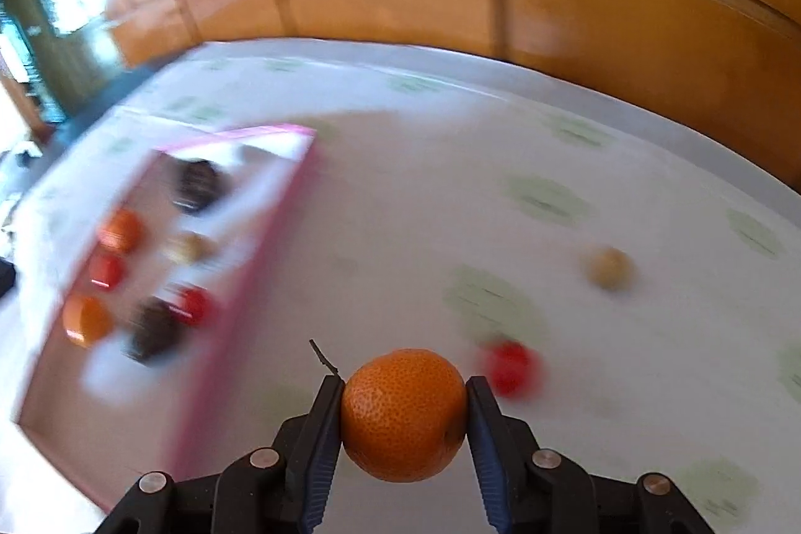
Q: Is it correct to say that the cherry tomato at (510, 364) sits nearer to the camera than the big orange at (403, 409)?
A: no
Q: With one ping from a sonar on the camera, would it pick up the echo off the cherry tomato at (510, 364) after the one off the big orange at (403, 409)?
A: yes
